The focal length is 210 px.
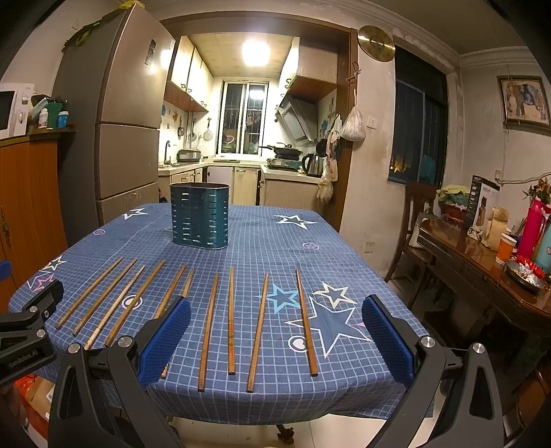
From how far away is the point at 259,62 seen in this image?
224.6 cm

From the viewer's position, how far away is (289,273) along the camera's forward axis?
16.01 inches

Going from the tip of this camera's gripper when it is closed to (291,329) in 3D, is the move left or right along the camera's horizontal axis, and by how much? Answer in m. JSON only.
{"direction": "right", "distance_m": 0.022}

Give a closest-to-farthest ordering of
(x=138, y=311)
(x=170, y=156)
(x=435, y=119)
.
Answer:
(x=138, y=311) → (x=435, y=119) → (x=170, y=156)

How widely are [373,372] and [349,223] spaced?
146.5cm

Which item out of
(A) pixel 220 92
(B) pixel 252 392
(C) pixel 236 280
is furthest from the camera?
(A) pixel 220 92

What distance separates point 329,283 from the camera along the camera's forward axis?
0.378 meters

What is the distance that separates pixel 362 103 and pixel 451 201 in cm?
117.9

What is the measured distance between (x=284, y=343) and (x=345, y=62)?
1846mm

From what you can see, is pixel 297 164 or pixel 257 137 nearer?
pixel 297 164

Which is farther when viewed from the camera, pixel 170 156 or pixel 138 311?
pixel 170 156

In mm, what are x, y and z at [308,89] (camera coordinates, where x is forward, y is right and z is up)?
(1702, 330, 1414)

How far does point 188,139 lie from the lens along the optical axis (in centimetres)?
309.7

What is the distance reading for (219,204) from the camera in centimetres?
44.5

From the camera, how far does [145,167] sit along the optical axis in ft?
3.422

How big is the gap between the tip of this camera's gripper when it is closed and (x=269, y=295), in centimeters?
21.3

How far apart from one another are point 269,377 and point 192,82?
2818mm

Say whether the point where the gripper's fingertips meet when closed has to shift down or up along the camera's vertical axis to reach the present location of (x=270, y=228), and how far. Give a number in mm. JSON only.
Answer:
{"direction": "up", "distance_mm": 54}

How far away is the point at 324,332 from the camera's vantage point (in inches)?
10.21

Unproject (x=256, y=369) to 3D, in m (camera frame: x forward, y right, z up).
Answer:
(0.195, -0.020, -0.145)

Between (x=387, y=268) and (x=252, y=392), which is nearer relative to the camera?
(x=252, y=392)

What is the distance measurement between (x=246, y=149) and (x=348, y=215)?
2574mm

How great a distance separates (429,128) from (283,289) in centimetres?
212.4

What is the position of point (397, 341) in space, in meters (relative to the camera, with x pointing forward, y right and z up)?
(0.069, 0.051, -0.044)

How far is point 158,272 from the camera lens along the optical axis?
358 millimetres

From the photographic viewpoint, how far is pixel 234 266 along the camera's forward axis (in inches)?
16.12

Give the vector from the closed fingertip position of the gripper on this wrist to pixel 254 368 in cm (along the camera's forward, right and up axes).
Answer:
(6.6, -2.3, -10.8)
